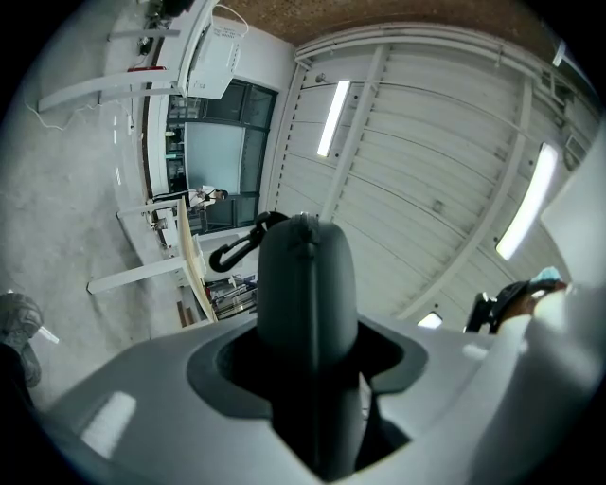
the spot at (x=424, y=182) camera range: 134.8 cm.
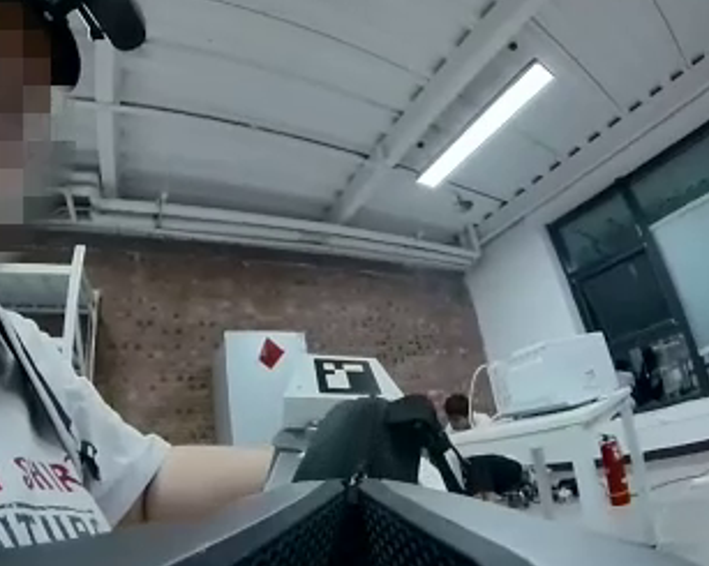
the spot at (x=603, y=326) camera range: 298.5 cm.
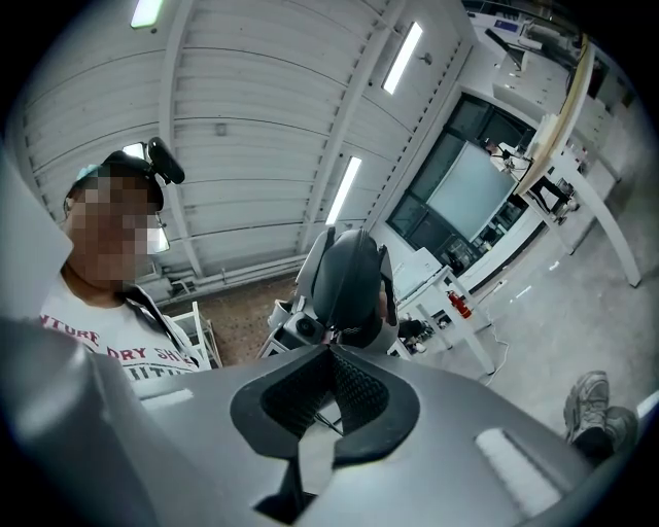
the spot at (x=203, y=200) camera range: 154.1 cm.
